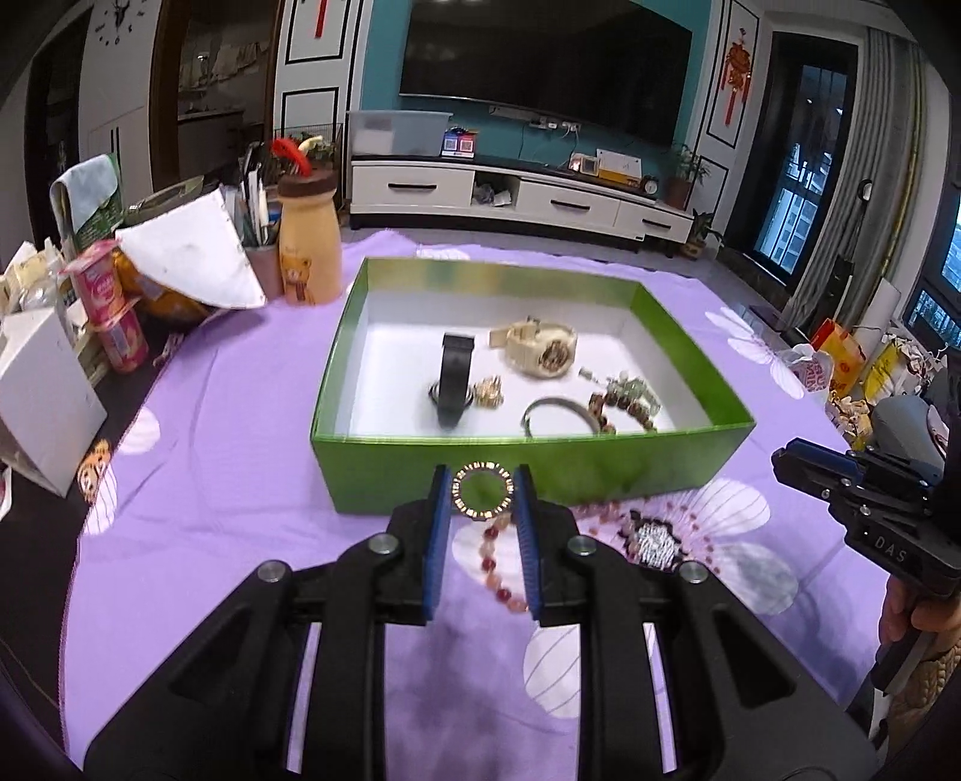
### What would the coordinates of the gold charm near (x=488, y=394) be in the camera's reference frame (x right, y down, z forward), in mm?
(6, 10, 285)

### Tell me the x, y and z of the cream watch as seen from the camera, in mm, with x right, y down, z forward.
(49, -27, 303)

